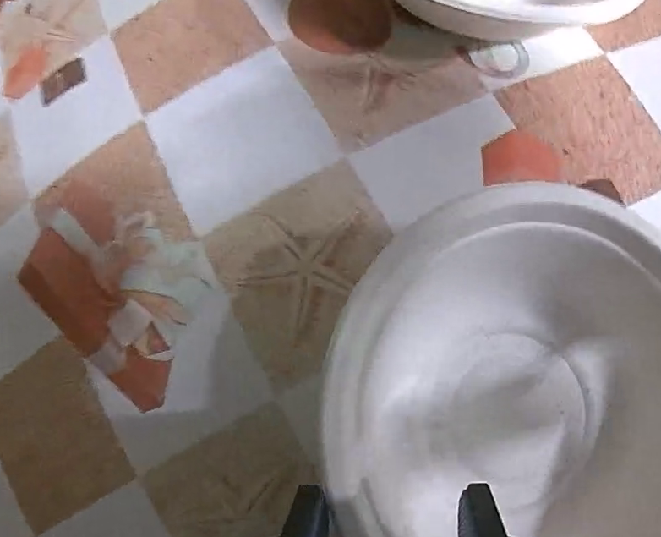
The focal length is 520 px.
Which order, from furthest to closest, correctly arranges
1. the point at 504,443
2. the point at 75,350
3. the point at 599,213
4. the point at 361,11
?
the point at 361,11, the point at 75,350, the point at 504,443, the point at 599,213

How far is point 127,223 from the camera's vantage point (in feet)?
0.649

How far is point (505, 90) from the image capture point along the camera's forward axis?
194mm

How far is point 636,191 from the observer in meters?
0.179

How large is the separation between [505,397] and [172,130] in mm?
165

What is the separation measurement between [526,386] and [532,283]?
3.5cm

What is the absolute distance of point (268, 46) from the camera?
0.210 metres

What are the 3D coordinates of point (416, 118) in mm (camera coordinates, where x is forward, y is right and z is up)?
(194, 32, 59)

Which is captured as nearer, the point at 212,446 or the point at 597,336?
the point at 597,336

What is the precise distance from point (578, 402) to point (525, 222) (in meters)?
0.066

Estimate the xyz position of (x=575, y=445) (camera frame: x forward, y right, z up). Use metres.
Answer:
(0.153, 0.082, -0.058)

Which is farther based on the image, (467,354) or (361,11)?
(361,11)

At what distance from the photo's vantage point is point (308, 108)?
20.0 cm

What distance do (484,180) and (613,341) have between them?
0.075m

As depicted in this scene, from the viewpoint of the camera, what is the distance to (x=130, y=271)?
0.633 feet

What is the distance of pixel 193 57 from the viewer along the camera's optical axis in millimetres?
214

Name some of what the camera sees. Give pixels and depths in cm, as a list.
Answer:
- checkered tablecloth (201, 190): 19.7 cm

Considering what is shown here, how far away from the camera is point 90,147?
0.209m
